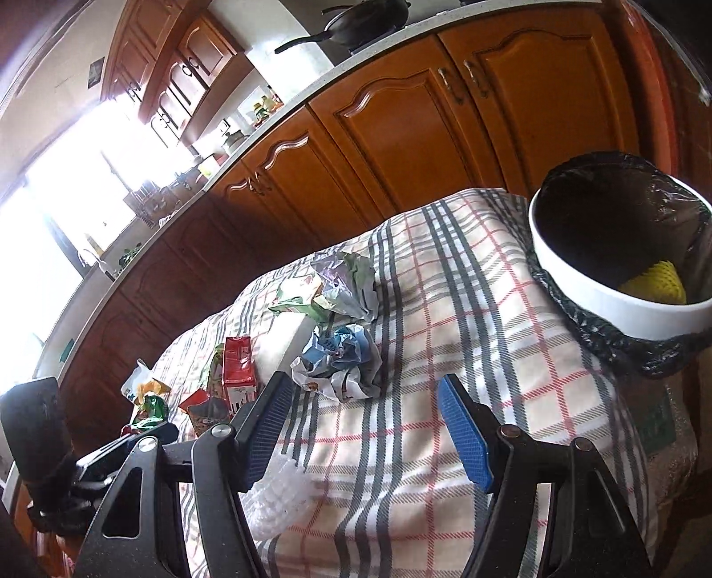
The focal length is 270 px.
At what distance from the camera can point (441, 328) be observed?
196 millimetres

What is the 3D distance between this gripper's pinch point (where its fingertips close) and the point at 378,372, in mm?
77

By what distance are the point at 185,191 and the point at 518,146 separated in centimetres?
186.9

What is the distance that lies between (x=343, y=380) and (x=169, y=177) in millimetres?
2023

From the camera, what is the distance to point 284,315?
11.15 inches

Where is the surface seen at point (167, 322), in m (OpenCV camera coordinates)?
(-0.985, 0.093, 1.143)

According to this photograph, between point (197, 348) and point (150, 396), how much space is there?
0.14 meters

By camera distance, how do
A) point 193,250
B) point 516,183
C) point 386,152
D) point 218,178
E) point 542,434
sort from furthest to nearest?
point 193,250, point 218,178, point 386,152, point 516,183, point 542,434

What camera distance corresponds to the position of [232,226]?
1410 millimetres

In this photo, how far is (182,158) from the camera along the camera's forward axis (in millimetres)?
1595

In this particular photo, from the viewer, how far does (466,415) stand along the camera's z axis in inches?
3.34

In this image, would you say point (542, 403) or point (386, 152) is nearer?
point (542, 403)

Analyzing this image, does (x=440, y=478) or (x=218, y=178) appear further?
(x=218, y=178)

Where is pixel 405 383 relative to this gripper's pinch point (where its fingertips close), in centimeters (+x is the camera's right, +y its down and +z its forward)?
(3.0, 1.9, 5.3)

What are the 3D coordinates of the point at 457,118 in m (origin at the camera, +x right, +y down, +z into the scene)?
(0.255, -0.492, 0.567)

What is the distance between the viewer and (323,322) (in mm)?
290

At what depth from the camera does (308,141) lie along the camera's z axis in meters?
0.81

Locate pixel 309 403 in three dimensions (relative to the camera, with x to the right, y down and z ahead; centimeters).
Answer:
(-4.5, 8.6, 22.3)

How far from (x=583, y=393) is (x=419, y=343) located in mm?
123

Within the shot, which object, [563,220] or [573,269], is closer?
[573,269]

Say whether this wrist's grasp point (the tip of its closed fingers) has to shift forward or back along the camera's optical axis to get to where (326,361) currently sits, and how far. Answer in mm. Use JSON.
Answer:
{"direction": "forward", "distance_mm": 62}

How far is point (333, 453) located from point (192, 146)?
2451 millimetres

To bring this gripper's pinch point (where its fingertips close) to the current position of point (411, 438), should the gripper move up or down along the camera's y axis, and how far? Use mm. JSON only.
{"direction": "down", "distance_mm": 46}

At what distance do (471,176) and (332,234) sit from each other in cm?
64.3

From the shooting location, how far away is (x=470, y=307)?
19.3 cm

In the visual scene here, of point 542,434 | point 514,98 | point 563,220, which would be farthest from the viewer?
point 514,98

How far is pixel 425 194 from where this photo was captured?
2.673ft
